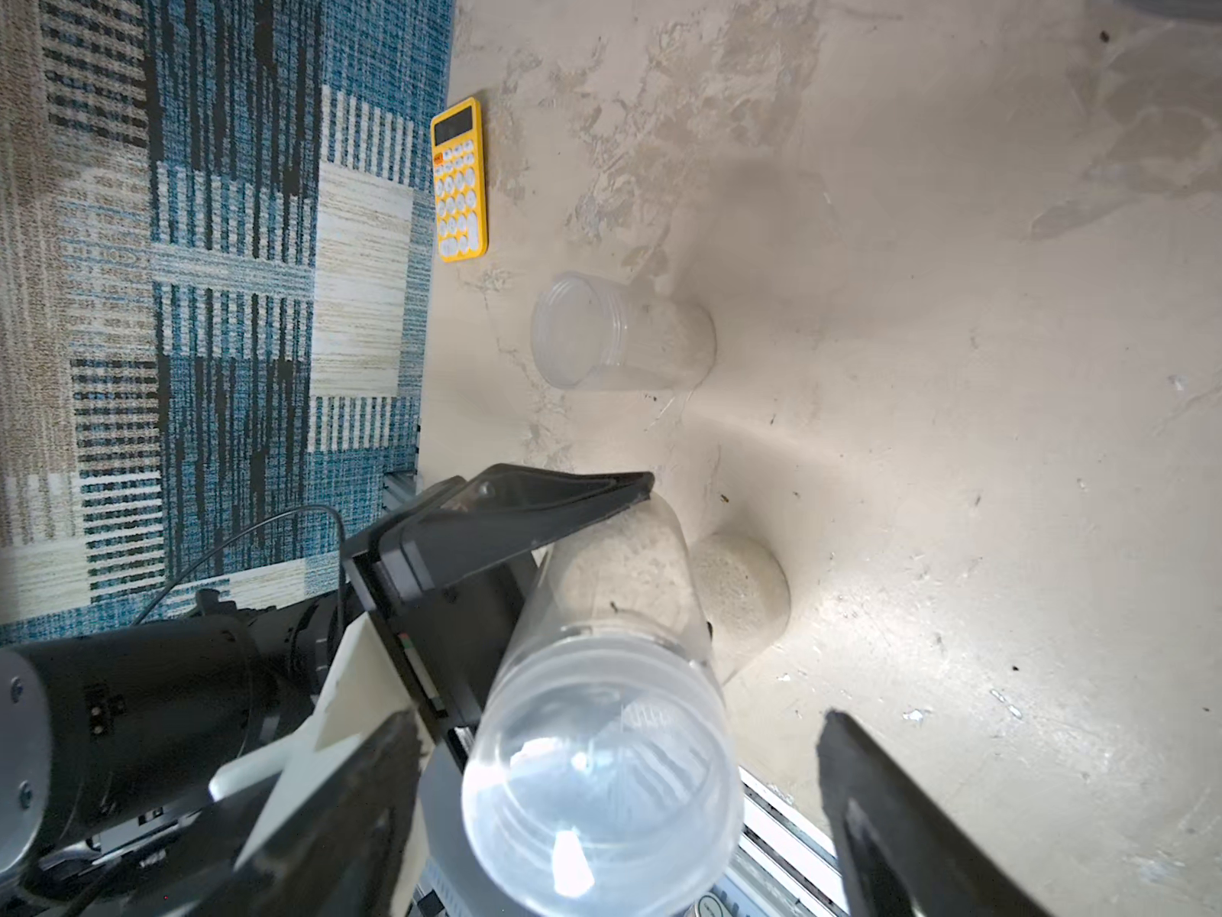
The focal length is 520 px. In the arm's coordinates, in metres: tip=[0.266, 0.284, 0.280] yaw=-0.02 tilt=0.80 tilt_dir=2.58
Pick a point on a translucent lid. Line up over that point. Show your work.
Translucent lid: at (605, 804)
Going straight down, the gripper lands at: (633, 740)
Gap right in the image ≈ -0.006 m
Gap up in the image ≈ -0.013 m
Image right, in the arm's axes = (cos(yaw), sin(yaw)) = (cos(-0.02), sin(-0.02)) = (1.000, -0.020)
Image up, in the arm's axes = (-sin(yaw), cos(yaw)) = (0.020, 1.000)
Move = gap right × image right + gap up × image up = -0.006 × (1.000, -0.020) + (-0.013) × (0.020, 1.000) = (-0.006, -0.013) m
Goal = tip + move = (0.266, 0.284) + (-0.006, -0.013) = (0.260, 0.271) m
Length of the move = √((-0.006)² + (-0.013)²) = 0.014 m
Lined up already (within 0.02 m)? 0.014 < 0.02, so yes
